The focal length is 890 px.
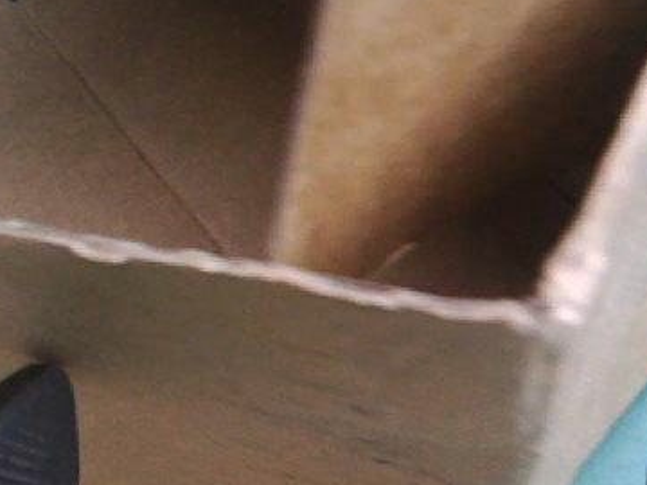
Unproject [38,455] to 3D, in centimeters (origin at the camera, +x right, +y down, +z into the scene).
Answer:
(-3.4, 2.6, 11.1)

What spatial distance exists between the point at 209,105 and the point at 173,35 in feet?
0.139

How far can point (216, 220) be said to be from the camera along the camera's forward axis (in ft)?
1.005

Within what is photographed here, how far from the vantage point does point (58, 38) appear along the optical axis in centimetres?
36.1

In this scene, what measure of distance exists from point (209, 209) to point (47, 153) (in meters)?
0.067

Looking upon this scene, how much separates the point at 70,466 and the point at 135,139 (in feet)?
0.721

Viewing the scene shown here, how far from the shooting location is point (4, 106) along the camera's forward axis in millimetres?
342

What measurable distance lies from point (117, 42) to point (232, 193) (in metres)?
0.093

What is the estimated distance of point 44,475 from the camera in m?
0.113

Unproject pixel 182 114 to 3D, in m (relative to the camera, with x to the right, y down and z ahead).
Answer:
(-0.053, -0.048, 0.334)

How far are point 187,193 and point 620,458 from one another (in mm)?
165

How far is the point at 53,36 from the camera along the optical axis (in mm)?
362

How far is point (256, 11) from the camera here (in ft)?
1.194

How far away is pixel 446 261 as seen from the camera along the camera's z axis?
28.5 centimetres

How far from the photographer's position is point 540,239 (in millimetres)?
289

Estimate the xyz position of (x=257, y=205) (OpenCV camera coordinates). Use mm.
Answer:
(-23, -13, 309)

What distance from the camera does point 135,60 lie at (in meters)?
0.352

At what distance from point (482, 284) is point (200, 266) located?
19.8cm
